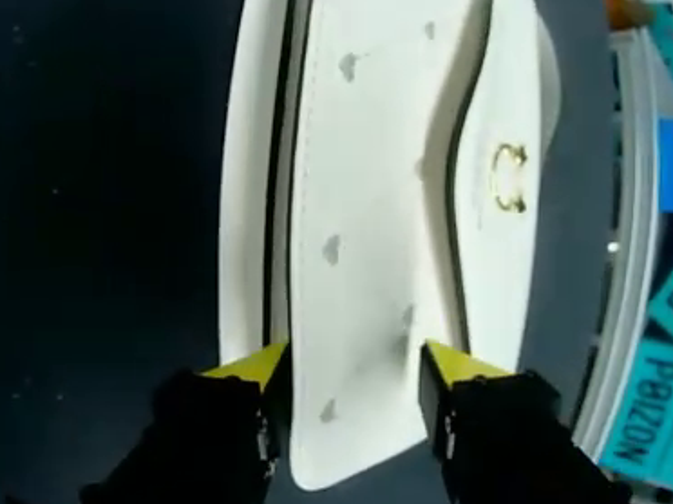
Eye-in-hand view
Operator: i need the depth for pixel (406, 495)
Report lengths in cm.
Robot: About 22.4 centimeters.
Operator: Could you work out the distance between pixel (406, 495) and pixel (274, 94), in cm?
Robot: About 25.6 centimeters.
Operator: What's the distance from my viewpoint to pixel (572, 300), in cm?
Robot: About 31.3 centimeters.
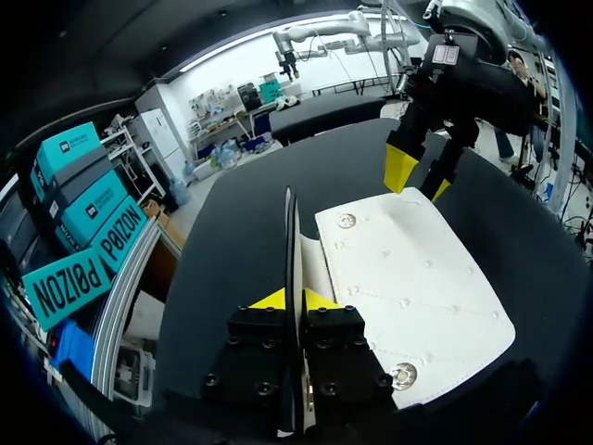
Operator: i need the depth for pixel (447, 213)
Report lengths in cm.
Robot: About 22.7 centimeters.
Operator: Could you work out the distance between pixel (185, 147) and pixel (380, 291), in cm?
Robot: About 471.4 centimeters.
Operator: What's the distance from my viewpoint to pixel (396, 209), in cm?
Robot: About 20.5 centimeters.
